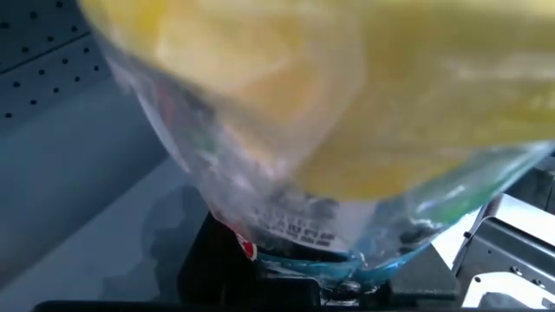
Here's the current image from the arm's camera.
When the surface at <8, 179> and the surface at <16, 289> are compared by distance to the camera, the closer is the surface at <16, 289>.
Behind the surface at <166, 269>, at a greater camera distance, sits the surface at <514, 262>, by 150 millimetres.
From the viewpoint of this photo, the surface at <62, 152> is 268 millimetres away.
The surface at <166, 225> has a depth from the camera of 238 millimetres.
